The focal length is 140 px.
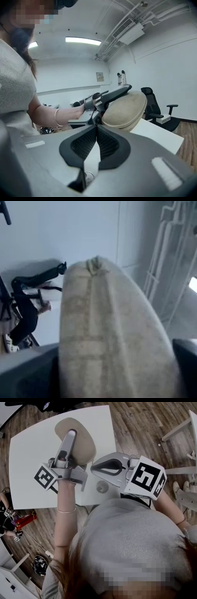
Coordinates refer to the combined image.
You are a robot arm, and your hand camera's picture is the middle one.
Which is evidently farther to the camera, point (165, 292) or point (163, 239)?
point (165, 292)

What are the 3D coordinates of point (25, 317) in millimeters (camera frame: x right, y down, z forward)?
(-930, 245, 1801)

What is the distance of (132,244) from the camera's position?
240.2 centimetres

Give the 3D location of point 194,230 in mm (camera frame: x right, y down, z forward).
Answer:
(1241, -868, 1460)

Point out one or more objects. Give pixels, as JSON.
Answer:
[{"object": "case", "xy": [113, 363]}]

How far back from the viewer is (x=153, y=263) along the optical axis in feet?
7.81

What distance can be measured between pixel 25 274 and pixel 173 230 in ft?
7.93

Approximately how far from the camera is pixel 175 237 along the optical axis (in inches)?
83.33

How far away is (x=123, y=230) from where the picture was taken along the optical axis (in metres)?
2.15

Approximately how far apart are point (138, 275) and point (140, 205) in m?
1.48

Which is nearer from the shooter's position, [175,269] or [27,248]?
[27,248]

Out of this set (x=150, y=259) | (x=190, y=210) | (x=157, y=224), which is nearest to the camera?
(x=190, y=210)

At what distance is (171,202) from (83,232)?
149.4cm

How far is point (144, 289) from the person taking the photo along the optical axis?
2.89 meters

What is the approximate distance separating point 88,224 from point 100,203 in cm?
35.5

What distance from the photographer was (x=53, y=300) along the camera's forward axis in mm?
1781

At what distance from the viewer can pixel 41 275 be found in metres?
1.89

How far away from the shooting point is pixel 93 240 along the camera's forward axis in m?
2.10
